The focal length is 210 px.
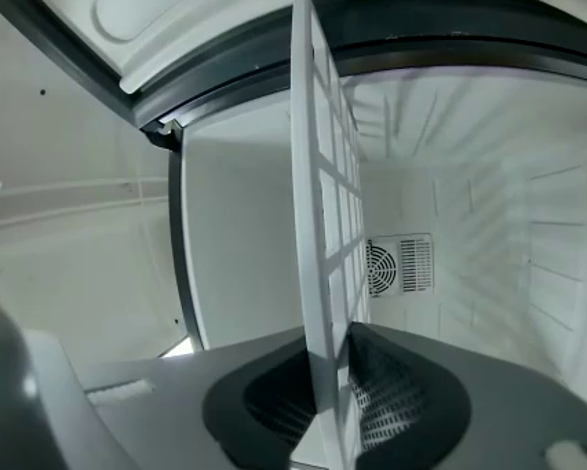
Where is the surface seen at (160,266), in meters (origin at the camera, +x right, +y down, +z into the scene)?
(-1.563, 0.369, 2.352)

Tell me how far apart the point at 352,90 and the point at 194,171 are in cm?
17.0

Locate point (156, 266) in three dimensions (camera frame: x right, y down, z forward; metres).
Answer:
(-1.587, 0.363, 2.305)

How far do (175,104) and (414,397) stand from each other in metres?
0.223

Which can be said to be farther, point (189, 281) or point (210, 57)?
point (189, 281)

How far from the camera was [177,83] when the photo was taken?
127 mm

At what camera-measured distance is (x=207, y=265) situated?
0.225m

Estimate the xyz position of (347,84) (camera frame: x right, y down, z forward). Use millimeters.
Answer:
(34, -108, 125)

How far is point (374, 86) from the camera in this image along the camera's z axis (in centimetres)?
12.3

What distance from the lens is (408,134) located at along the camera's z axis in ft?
0.598

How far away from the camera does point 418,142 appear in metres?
0.199

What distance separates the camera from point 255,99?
14.3cm

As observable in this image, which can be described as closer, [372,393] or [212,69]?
[372,393]

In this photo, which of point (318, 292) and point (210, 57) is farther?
point (210, 57)

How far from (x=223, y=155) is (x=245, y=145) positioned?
0.027 metres

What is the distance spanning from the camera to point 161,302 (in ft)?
7.571

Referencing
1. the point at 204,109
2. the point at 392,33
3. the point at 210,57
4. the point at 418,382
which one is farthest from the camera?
the point at 204,109

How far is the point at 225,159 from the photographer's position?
227mm

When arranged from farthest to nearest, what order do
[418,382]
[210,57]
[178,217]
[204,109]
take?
[178,217], [204,109], [210,57], [418,382]

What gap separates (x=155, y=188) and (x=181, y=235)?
8.522ft

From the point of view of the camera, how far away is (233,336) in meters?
0.235

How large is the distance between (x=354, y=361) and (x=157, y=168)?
9.790 ft

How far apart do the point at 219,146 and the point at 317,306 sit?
201mm
